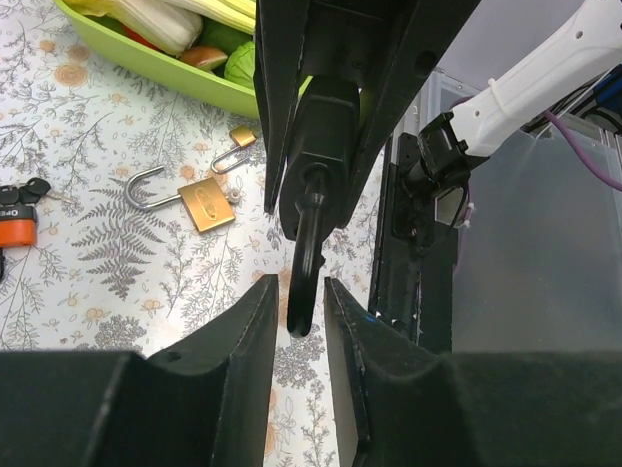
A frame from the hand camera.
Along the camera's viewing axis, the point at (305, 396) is 18.1 in out.
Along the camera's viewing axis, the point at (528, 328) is 23.9 in out.
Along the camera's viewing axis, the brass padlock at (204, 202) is 19.6 in out.
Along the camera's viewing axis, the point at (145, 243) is 18.5 in out.
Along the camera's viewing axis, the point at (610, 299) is 27.1 in out.
